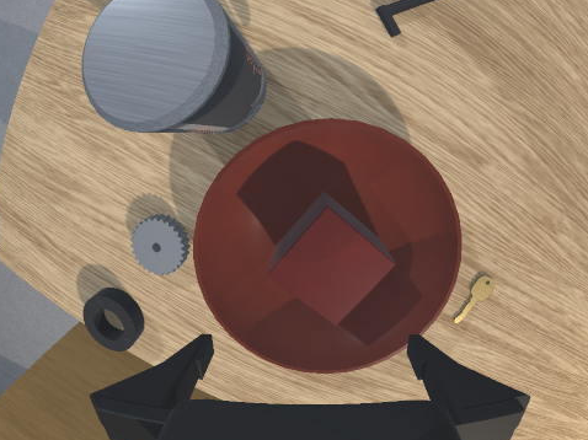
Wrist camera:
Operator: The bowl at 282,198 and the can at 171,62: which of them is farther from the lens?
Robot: The bowl
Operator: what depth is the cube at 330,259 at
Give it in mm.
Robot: 193 mm
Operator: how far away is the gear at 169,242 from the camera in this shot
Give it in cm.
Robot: 24.3 cm
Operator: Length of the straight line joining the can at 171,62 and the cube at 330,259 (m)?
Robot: 0.133 m
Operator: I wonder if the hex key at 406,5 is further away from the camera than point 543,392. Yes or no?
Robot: No
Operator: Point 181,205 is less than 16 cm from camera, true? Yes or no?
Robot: No
